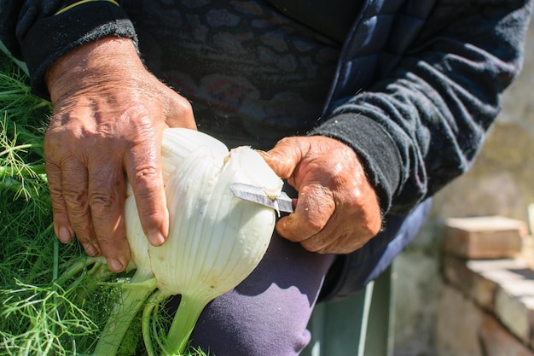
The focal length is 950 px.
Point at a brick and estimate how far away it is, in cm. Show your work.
Location: (484, 236)
Edges: (444, 237), (525, 234)
Size in pixels = sqrt((525 - 444)^2 + (237 - 234)^2) = 81 px
Actual size ≈ 12.6 cm
Distance = focal length * actual size / size in pixels = 950 * 12.6 / 81 = 147.8 cm
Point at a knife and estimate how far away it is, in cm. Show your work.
Location: (262, 197)
Edges: (230, 187), (293, 207)
Size in pixels = sqrt((293 - 230)^2 + (207 - 187)^2) = 66 px
Actual size ≈ 5.0 cm
Distance = focal length * actual size / size in pixels = 950 * 5.0 / 66 = 72.0 cm
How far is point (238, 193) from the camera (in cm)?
71.8
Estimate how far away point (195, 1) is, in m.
0.87
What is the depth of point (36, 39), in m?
0.80
